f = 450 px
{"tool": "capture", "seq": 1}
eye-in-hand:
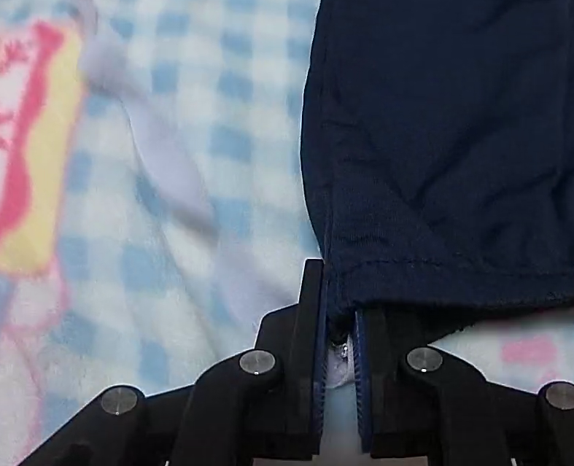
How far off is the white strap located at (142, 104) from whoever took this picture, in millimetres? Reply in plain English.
Its depth is about 157 millimetres.
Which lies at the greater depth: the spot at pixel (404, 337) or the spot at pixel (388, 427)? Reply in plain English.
It's the spot at pixel (404, 337).
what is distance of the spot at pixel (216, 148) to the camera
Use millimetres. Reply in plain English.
Somewhere near 154 millimetres.
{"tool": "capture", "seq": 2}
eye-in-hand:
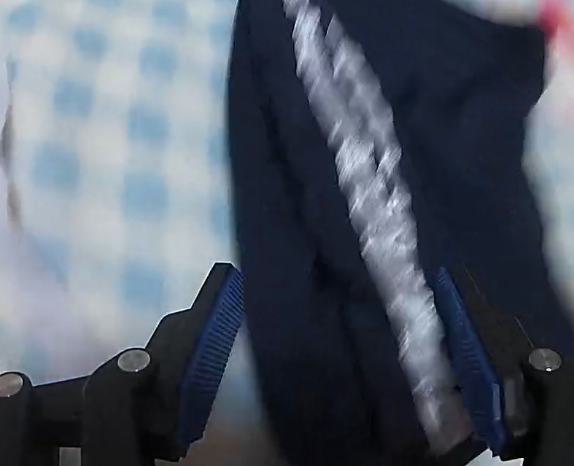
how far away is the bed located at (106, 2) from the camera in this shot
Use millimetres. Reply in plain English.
Depth: 154 millimetres.
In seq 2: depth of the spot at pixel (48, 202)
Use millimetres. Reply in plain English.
The depth is 120 millimetres.
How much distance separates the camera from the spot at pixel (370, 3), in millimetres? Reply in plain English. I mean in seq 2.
Maybe 203 millimetres.
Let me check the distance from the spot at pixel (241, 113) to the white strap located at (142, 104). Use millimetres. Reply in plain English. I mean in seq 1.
Close to 38 millimetres.
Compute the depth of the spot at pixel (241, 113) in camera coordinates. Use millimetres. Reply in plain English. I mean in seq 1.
The depth is 161 millimetres.
